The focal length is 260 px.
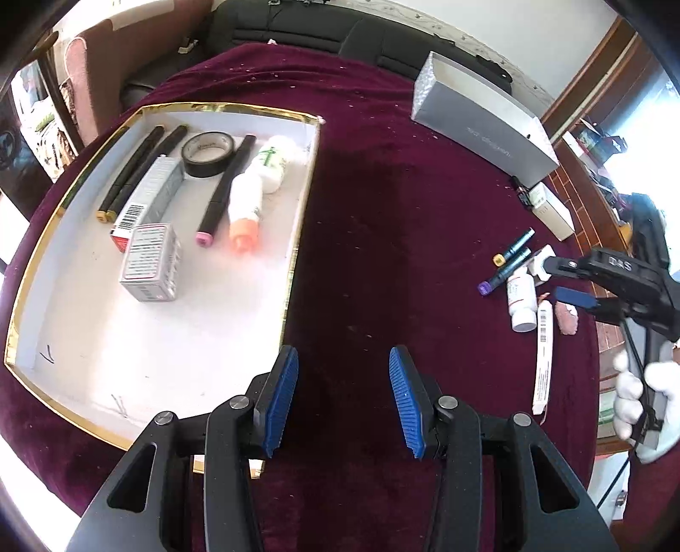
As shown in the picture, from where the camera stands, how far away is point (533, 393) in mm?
218

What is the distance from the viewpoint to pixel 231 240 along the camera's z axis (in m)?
0.18

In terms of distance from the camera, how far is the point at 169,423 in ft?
0.19

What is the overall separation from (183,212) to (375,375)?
0.21m

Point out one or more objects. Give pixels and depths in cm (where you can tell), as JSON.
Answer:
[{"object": "gold-rimmed white tray", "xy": [72, 322]}, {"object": "long tube box", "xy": [543, 356], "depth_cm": 21.7}, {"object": "black sofa", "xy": [322, 30]}, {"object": "small cream box", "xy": [552, 209], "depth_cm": 34.9}, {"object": "tape roll", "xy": [207, 153], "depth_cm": 21.9}, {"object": "white pill bottle", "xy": [521, 300], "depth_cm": 23.8}]

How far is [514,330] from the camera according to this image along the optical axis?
24.3 centimetres

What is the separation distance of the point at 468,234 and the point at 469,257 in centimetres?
3.5

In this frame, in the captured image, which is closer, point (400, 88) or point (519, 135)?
point (519, 135)

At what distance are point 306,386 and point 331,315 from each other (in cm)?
5.6

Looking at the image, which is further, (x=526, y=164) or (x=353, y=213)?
(x=526, y=164)

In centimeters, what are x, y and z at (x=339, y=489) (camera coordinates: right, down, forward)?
(-0.1, 14.1, 14.2)

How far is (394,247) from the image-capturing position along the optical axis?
238mm

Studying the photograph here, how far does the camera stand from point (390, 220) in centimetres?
25.1

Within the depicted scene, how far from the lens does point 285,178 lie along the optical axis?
0.764 ft

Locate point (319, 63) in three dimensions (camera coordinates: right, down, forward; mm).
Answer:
(-46, -465, 394)

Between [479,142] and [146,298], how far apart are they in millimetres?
509

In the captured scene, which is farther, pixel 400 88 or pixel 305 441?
pixel 400 88

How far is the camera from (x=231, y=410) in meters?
0.07
